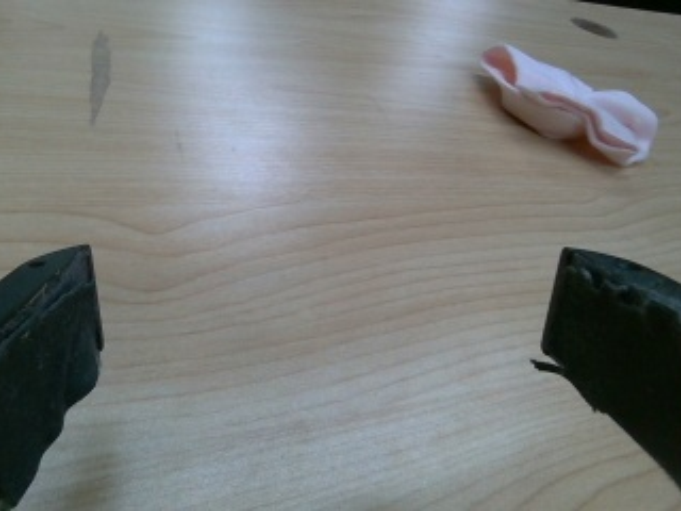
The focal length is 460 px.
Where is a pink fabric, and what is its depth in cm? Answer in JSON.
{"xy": [552, 101], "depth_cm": 25.3}
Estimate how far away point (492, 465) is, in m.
0.124
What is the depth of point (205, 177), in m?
0.184
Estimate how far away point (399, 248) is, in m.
0.177
